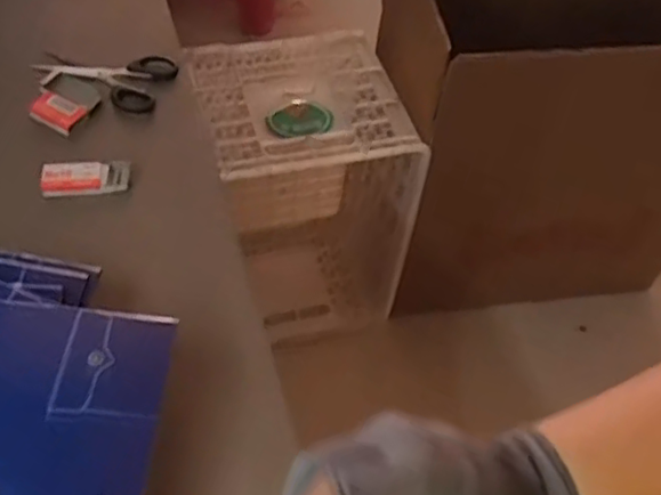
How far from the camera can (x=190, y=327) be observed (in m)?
0.600

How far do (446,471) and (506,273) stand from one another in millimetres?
1064

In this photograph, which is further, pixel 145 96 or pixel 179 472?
pixel 145 96

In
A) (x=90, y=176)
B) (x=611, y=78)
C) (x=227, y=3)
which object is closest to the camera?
(x=90, y=176)

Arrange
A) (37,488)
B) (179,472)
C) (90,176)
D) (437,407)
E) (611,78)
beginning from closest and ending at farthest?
(37,488)
(179,472)
(90,176)
(611,78)
(437,407)

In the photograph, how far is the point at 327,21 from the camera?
2.036 metres

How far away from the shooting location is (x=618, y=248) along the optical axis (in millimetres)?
1291

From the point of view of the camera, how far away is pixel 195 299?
61.3 cm

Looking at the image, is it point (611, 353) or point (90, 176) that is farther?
point (611, 353)

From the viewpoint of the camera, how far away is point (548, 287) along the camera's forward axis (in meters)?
1.395

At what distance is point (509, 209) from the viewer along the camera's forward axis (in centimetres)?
121.5

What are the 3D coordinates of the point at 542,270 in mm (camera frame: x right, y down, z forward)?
(388, 43, 1347)

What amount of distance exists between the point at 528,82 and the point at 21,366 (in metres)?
0.798

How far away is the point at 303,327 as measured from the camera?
56.19 inches

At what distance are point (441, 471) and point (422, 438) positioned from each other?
17mm

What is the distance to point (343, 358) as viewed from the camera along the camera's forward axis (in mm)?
1368

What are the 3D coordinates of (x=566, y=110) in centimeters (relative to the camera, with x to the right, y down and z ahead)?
(34.4, -20.0, 107.3)

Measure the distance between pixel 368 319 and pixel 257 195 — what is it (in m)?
0.350

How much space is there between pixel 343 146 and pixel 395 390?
0.497 m

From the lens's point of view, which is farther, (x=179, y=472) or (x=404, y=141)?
(x=404, y=141)

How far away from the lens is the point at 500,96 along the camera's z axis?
1.064m

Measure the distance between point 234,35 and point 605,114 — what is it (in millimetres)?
1002

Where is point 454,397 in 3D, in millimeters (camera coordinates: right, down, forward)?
(229, 276, 1354)
